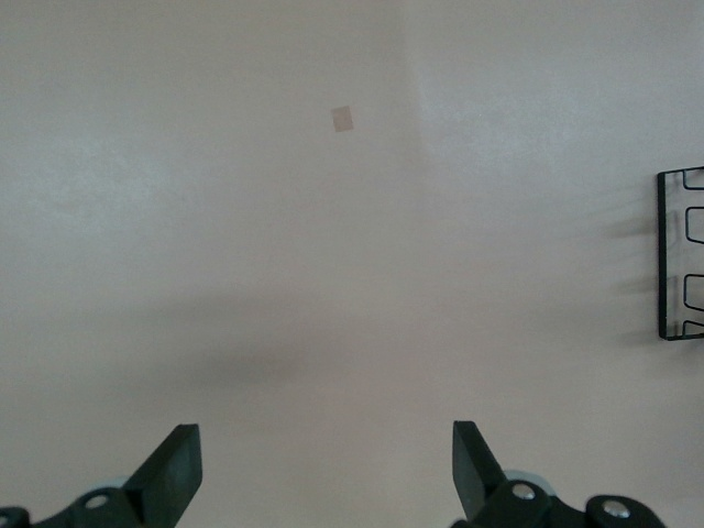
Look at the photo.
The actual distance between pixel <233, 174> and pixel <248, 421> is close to thirty-five centimetres.
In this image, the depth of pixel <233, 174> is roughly fifty-six centimetres.
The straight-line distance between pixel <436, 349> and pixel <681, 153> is forty-one centimetres.
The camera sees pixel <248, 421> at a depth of sixty-one centimetres.
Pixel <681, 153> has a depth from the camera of fifty-four centimetres.
